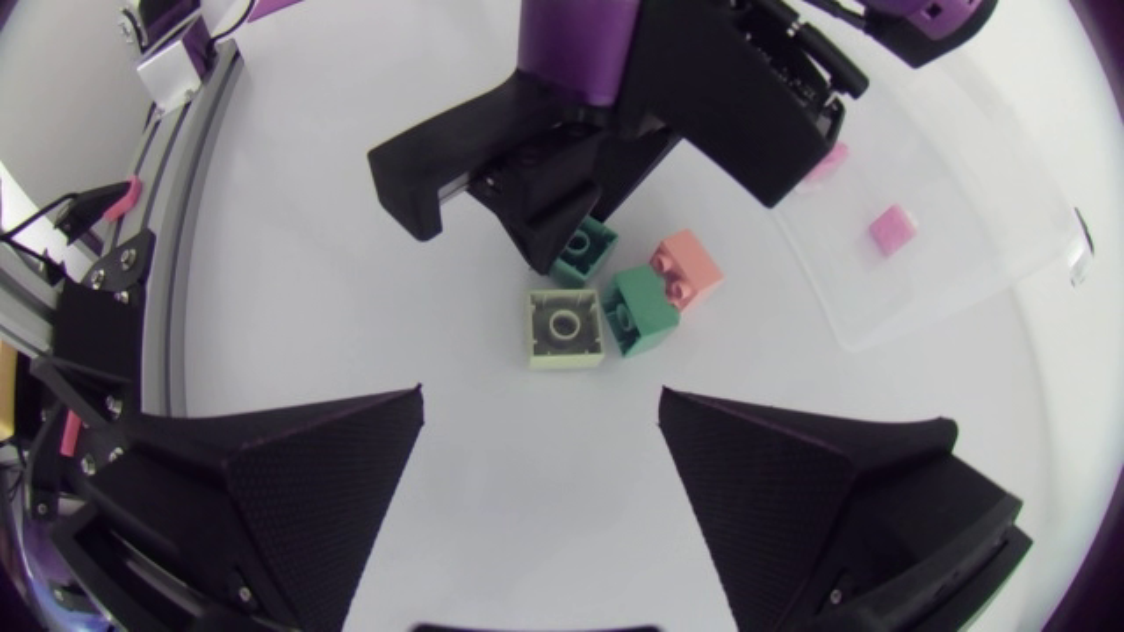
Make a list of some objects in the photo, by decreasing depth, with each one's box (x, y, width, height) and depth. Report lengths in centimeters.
- pink toy brick: [803, 142, 47, 42], 25.7 cm
- green toy brick: [550, 218, 68, 70], 19.8 cm
- green toy brick: [525, 290, 79, 79], 17.9 cm
- pink toy brick: [650, 230, 74, 81], 17.9 cm
- green toy brick: [604, 265, 76, 93], 16.7 cm

